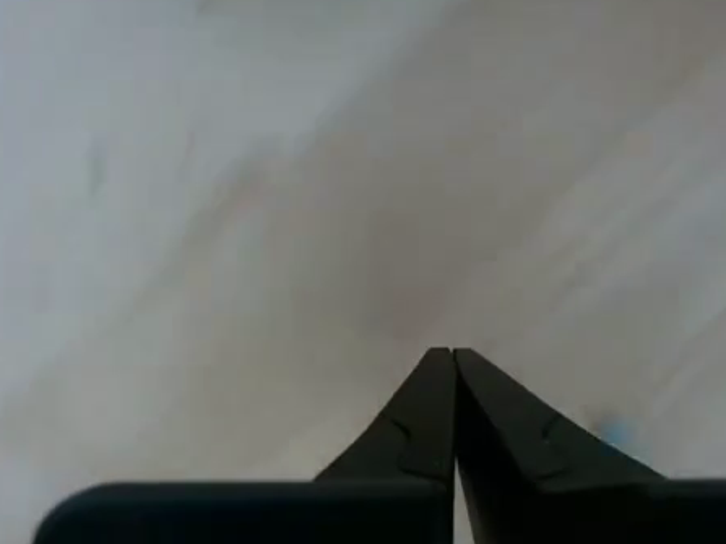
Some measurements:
Prompt: What depth does the camera see point x=171, y=237 at? Spell it out.
Response: thirteen centimetres

Prompt: So how far away from us is point x=496, y=205 in this picture? Spell it out.
Response: twelve centimetres

Prompt: What's the camera's distance to point x=137, y=426? Spell it out.
Response: thirteen centimetres

Prompt: I want to know how far point x=426, y=228 is from the camera. Spell it out.
Response: thirteen centimetres

Prompt: Checking: how far is point x=111, y=83 from my camera right now? Spell it out.
Response: twelve centimetres

Prompt: What's the z-distance of point x=408, y=197 from the camera? Spell it out.
Response: twelve centimetres

